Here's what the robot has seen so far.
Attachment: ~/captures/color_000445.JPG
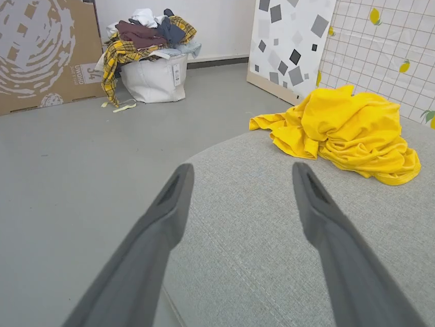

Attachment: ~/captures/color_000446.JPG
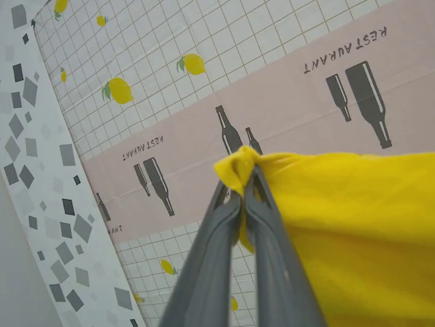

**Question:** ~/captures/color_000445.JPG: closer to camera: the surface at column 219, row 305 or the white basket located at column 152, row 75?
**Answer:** That would be the surface at column 219, row 305.

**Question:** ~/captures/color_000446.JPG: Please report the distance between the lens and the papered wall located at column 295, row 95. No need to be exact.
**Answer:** Roughly 55 cm.

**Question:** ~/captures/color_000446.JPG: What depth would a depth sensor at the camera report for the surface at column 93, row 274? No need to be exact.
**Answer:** The depth is 93 cm.

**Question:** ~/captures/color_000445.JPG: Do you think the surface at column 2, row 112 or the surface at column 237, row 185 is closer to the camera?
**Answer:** The surface at column 237, row 185.

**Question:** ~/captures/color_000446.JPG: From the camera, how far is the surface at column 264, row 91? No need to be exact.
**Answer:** About 58 cm from the camera.

